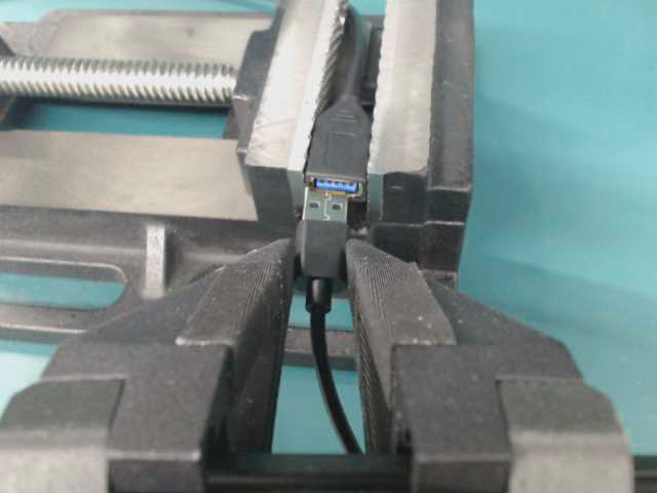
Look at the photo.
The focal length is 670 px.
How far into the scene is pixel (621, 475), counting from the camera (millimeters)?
~71 mm.

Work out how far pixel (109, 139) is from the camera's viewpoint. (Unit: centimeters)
~24.1 cm.

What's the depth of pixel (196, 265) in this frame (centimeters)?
~22.7 cm.

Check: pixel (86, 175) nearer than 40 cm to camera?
Yes.

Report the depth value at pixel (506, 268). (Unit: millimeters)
~231 mm.

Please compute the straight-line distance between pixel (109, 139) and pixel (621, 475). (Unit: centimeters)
~21.2 cm.

